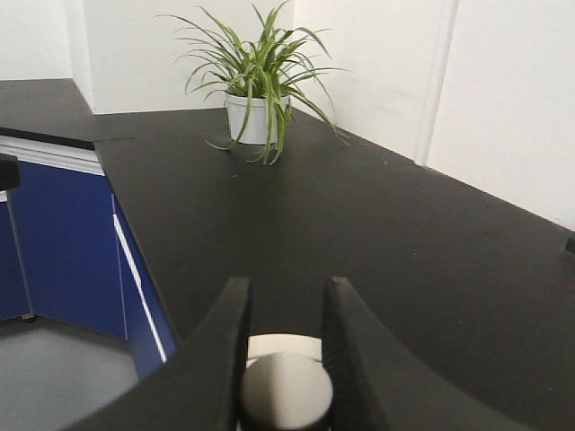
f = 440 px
Query: Please tell me the depth of the spot at pixel <508, 337> as seen from the camera. Round it.
Result: 0.55 meters
Query: The spot at pixel <246, 36> and the spot at pixel <206, 145>: distance? Round it.
Result: 0.57 meters
Query: Give me the depth of the spot at pixel <206, 145>. Round it.
Result: 1.18 meters
Query: Is the spot at pixel <564, 38> more in the foreground than the spot at pixel <172, 308>? Answer yes or no.
Result: no
Query: From this vantage point, how far off is the spot at pixel <246, 36>? Round it.
Result: 1.54 meters
Query: So how much further back is the spot at pixel <296, 170> than the spot at pixel <189, 222>, then? Round it.
Result: 0.27 meters
